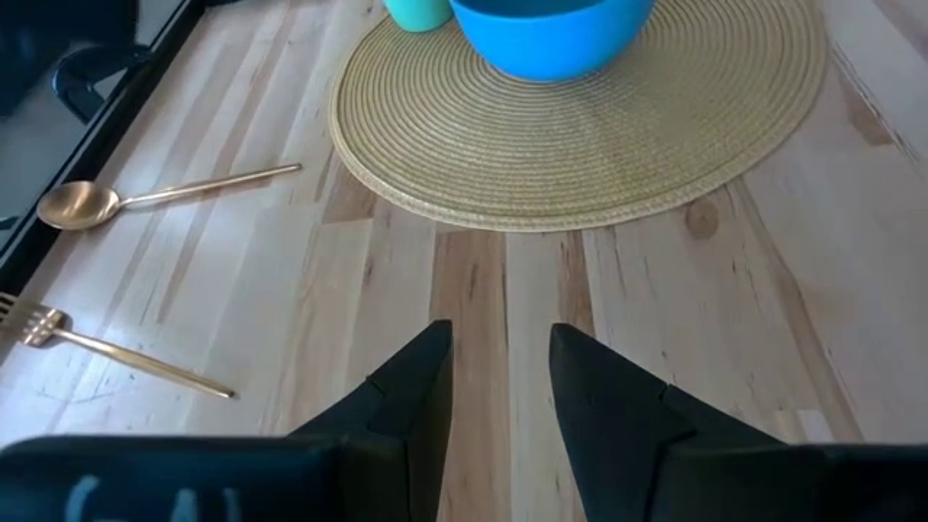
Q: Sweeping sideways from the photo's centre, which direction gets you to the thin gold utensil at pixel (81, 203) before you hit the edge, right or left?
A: left
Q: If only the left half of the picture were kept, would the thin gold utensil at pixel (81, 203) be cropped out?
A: no
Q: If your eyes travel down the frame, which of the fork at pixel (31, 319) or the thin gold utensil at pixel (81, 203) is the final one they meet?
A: the fork
